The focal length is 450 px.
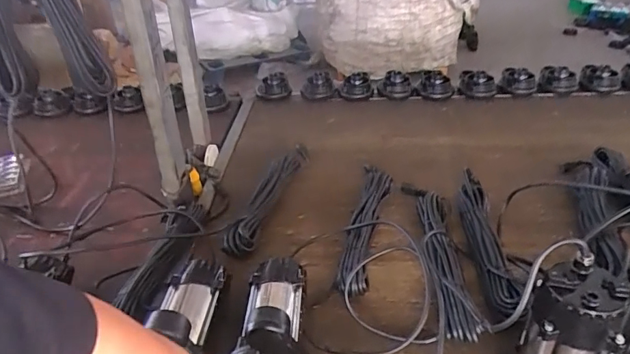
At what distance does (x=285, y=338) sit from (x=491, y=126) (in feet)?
2.969

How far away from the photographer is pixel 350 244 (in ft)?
2.720

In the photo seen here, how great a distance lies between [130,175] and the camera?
1.279m

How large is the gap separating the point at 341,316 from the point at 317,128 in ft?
2.152

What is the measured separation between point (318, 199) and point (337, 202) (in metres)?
0.049

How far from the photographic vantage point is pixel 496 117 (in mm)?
1251

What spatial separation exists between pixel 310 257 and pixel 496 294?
1.138 ft

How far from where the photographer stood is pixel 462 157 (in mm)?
1155

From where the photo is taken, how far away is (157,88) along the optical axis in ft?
2.812

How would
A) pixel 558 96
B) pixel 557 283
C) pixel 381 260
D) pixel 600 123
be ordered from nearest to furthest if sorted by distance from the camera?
pixel 557 283 < pixel 381 260 < pixel 600 123 < pixel 558 96

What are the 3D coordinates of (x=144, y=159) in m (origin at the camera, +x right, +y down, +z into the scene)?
(-0.469, -0.048, 1.236)

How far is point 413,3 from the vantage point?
255.5 cm

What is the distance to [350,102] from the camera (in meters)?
1.395

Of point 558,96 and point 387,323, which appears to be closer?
point 387,323

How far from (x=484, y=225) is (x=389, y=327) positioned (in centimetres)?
27.7

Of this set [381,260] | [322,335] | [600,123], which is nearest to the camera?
[322,335]

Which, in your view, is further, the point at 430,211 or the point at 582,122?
the point at 582,122

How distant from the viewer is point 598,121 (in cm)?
120.3

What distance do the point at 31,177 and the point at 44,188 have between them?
1.70 inches

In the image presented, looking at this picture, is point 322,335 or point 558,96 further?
point 558,96

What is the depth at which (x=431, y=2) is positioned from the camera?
2.509 meters

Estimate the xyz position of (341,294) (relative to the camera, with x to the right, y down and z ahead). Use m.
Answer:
(0.046, 0.204, 0.780)

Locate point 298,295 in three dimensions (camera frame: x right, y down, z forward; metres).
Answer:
(-0.026, 0.181, 0.687)
